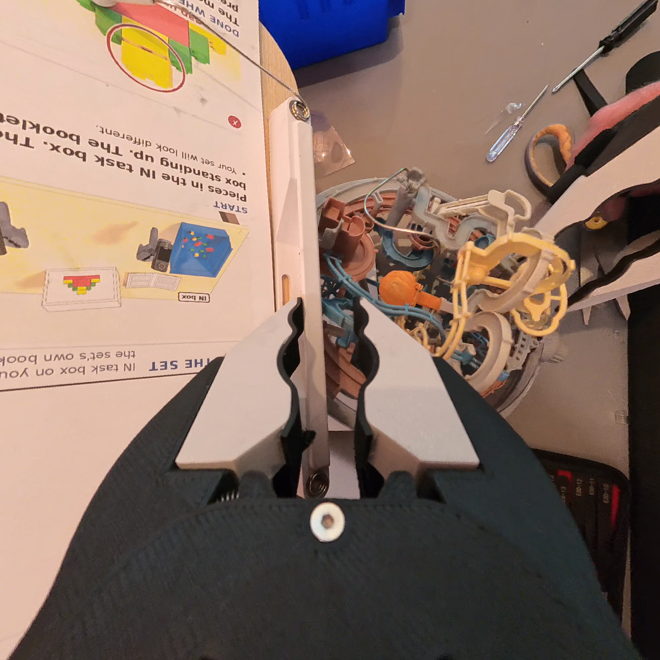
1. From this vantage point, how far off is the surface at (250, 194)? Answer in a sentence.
From the lens, the surface at (250, 194) is about 0.140 m away.
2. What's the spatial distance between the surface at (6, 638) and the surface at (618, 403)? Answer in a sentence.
The distance of the surface at (6, 638) from the surface at (618, 403) is about 0.401 m.
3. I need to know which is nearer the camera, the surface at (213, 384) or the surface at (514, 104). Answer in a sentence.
When the surface at (213, 384) and the surface at (514, 104) are compared by distance to the camera, the closer is the surface at (213, 384).
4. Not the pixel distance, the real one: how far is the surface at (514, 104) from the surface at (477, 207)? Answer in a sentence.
From the surface at (514, 104) to the surface at (477, 207) it is 0.242 m.
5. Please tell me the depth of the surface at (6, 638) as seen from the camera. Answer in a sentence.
Judging by eye, the surface at (6, 638) is 0.084 m from the camera.
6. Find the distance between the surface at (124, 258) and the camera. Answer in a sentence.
Along the camera's viewing axis, the surface at (124, 258) is 0.110 m out.
